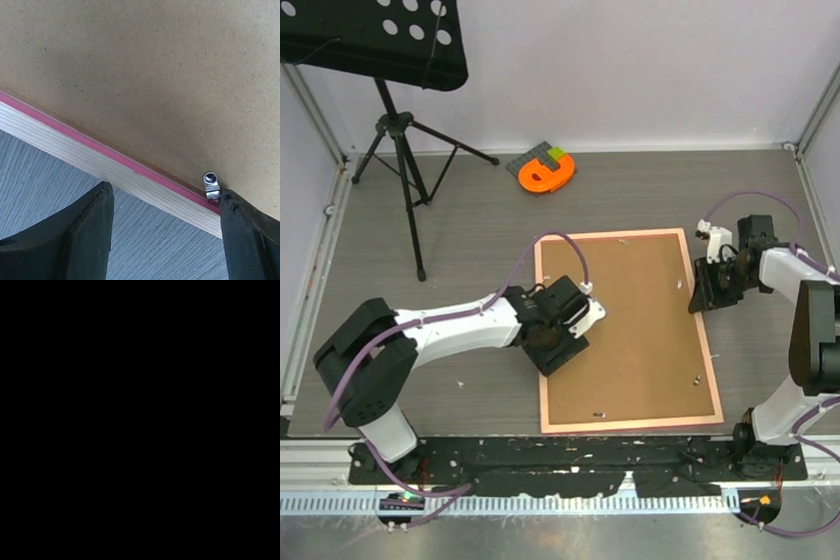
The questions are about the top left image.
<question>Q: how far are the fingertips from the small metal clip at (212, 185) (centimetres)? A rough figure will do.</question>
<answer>2cm</answer>
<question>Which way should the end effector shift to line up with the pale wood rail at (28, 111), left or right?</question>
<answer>left</answer>
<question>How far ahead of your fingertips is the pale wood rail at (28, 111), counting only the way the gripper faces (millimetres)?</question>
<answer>16mm</answer>
